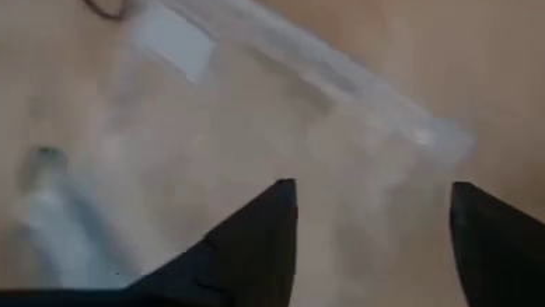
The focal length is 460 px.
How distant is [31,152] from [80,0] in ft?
0.29

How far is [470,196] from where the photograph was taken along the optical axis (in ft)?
0.29

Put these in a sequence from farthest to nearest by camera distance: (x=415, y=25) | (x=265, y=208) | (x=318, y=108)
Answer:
(x=318, y=108), (x=415, y=25), (x=265, y=208)

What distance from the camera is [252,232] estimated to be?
0.259ft

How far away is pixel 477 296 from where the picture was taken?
0.278 feet

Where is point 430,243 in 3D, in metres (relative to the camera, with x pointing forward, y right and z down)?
(0.135, 0.048, 0.027)

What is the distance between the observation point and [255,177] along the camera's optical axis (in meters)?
0.17

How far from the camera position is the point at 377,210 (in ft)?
0.48

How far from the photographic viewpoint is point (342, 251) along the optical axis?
15.3 cm

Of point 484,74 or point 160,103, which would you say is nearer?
point 484,74

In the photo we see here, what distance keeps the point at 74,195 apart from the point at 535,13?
0.22 m

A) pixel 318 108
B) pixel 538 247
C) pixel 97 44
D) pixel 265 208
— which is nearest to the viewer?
pixel 538 247

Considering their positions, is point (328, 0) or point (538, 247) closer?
point (538, 247)

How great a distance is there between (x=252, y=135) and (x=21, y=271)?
17.7 cm

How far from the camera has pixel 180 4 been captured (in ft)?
0.66

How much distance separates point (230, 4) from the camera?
0.18 metres

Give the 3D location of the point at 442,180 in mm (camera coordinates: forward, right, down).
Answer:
(133, 51, 8)

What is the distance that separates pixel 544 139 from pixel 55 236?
0.770 feet

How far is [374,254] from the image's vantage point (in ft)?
0.48

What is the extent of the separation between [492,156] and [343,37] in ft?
0.21

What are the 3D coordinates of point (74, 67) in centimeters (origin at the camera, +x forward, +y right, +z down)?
(24.6, -10.2, -4.5)

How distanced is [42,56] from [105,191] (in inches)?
3.68

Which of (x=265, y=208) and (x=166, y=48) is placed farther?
(x=166, y=48)
